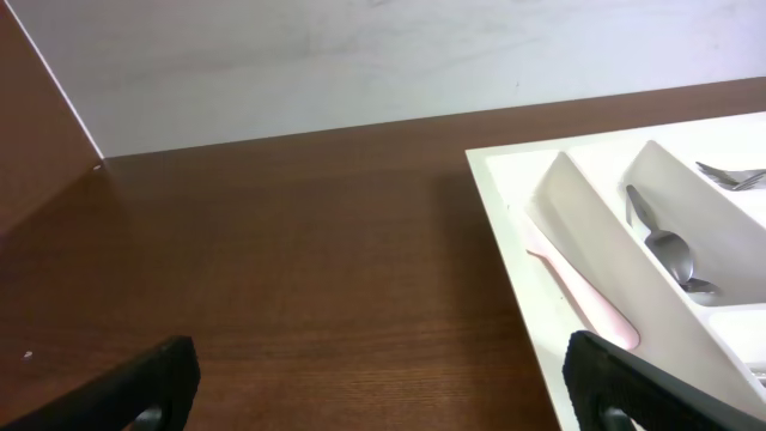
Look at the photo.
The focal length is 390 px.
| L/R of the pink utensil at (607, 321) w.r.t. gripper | right |
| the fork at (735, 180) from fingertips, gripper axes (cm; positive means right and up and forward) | 33.4, -5.8, 27.3 |
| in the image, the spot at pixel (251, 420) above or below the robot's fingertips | below |
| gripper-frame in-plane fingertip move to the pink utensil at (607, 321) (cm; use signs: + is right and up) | 15.7, -11.3 |
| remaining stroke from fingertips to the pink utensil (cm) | 14.0 |
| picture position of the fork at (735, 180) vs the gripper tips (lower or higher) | higher |
